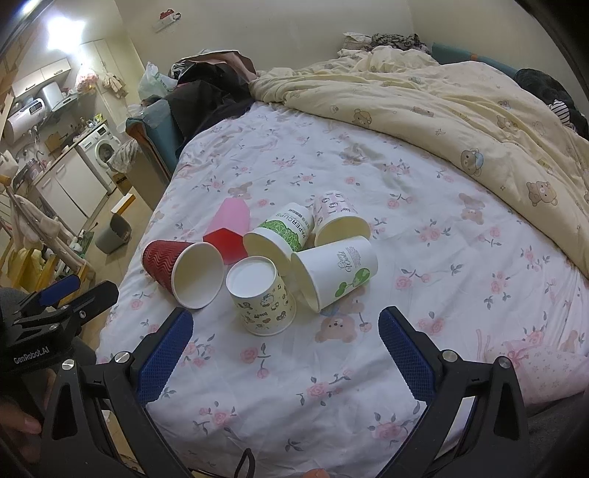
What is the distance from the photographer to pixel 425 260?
0.253 m

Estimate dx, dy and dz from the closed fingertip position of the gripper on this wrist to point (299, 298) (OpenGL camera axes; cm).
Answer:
(1.6, -2.9, -14.2)

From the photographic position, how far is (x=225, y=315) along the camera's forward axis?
0.276 metres

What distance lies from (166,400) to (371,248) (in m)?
0.301

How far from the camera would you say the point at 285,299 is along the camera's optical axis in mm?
238

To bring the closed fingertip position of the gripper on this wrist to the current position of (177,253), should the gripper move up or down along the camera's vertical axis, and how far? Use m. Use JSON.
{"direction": "up", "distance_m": 0.026}

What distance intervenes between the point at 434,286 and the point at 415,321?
0.053 m

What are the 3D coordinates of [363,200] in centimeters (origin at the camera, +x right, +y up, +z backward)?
(12.9, 7.4, -35.6)

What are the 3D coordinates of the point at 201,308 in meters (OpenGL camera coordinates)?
(-0.114, -0.087, -0.287)

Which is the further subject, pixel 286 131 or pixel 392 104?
pixel 286 131

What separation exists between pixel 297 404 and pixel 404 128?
0.510m

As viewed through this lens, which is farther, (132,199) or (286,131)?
(132,199)

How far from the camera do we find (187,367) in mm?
228

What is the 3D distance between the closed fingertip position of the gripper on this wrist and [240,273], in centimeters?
11.2

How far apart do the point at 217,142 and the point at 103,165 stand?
8.317 feet

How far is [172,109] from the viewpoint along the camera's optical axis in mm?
591

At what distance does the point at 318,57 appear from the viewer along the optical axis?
116.6cm

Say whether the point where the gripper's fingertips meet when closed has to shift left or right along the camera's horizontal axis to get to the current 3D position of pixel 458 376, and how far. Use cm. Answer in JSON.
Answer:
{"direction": "right", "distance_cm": 5.8}

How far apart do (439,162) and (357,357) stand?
38.6 centimetres

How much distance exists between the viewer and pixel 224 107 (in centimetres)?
93.4

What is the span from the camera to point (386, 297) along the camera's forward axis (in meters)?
0.240

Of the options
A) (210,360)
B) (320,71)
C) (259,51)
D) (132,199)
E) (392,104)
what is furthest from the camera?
(132,199)

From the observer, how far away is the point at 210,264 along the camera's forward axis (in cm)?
30.0

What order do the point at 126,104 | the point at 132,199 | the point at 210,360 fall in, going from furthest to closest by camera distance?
the point at 126,104 > the point at 132,199 > the point at 210,360

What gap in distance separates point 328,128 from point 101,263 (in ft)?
5.689

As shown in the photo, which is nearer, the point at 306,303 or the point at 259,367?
the point at 259,367

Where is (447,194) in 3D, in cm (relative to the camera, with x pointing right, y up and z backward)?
(26.8, 8.3, -29.7)
